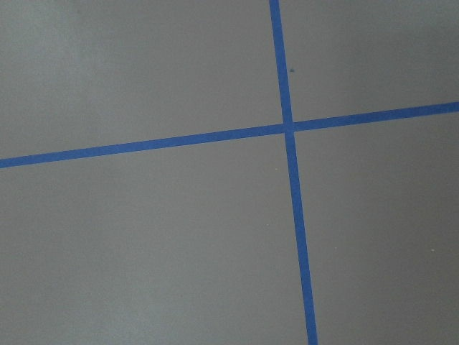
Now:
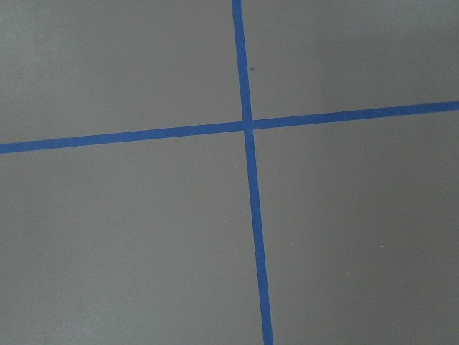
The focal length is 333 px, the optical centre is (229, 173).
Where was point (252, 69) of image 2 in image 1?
[292, 70]
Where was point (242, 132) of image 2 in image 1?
[282, 135]
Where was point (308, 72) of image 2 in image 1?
[350, 71]
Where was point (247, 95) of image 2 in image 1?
[287, 97]
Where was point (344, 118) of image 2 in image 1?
[390, 117]
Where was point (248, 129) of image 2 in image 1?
[289, 131]
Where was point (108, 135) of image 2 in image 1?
[151, 141]
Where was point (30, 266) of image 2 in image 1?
[81, 267]
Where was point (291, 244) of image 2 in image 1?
[335, 248]
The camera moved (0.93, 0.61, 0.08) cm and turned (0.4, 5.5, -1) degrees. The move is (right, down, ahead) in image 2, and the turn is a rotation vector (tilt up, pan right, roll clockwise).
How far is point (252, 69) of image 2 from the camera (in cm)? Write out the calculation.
In image 1: (292, 70)
Lens distortion: small
With the camera's turn undone = (292, 70) rotated by (-0.4, -5.5, 1) degrees = (261, 75)
Parallax in x = 261 - 252 = 9 px, too small to triangulate
Estimated depth ≈ 35.5 cm
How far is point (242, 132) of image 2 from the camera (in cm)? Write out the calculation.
In image 1: (282, 135)
Lens distortion: small
With the camera's turn undone = (282, 135) rotated by (-0.4, -5.5, 1) degrees = (250, 138)
Parallax in x = 250 - 242 = 8 px, too small to triangulate
Estimated depth ≈ 35.5 cm
